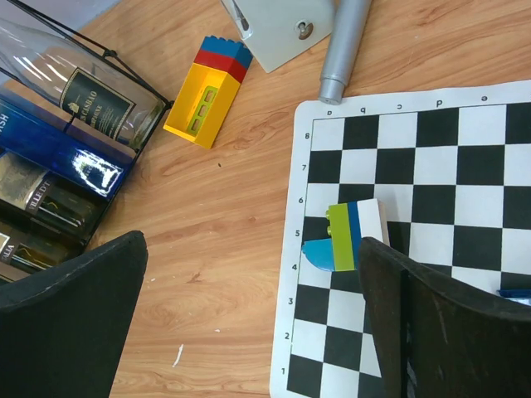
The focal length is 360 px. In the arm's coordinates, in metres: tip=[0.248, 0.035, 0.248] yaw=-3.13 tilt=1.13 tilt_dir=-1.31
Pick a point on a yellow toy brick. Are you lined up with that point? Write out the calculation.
Yellow toy brick: pixel (210, 86)
Where the gripper would land if lowered straight down: (373, 253)
Gap right in the image ≈ -0.204 m
Gap up in the image ≈ 0.231 m
Image right, in the arm's axes = (cos(yaw), sin(yaw)) = (cos(-3.13), sin(-3.13)) = (-1.000, -0.012)
Image up, in the arm's axes = (-sin(yaw), cos(yaw)) = (0.012, -1.000)
Move = gap right · image right + gap up · image up = -0.204 · (-1.000, -0.012) + 0.231 · (0.012, -1.000) = (0.207, -0.229) m
New position = tip + move = (0.248, 0.035) + (0.207, -0.229) = (0.455, -0.194) m
Length of the move = √(0.207² + (-0.229)²) = 0.309 m
Lined up (within 0.02 m)? 0.309 ≥ 0.02, so no
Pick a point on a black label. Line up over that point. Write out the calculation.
Black label: pixel (90, 101)
Where the gripper would land if lowered straight down: (373, 253)
Gap right in the image ≈ -0.311 m
Gap up in the image ≈ 0.193 m
Image right, in the arm's axes = (cos(yaw), sin(yaw)) = (cos(-3.13), sin(-3.13)) = (-1.000, -0.012)
Image up, in the arm's axes = (-sin(yaw), cos(yaw)) = (0.012, -1.000)
Move = gap right · image right + gap up · image up = -0.311 · (-1.000, -0.012) + 0.193 · (0.012, -1.000) = (0.313, -0.189) m
New position = tip + move = (0.248, 0.035) + (0.313, -0.189) = (0.561, -0.154) m
Length of the move = √(0.313² + (-0.189)²) = 0.366 m
Lined up before the move (within 0.02 m)? 0.366 ≥ 0.02, so no
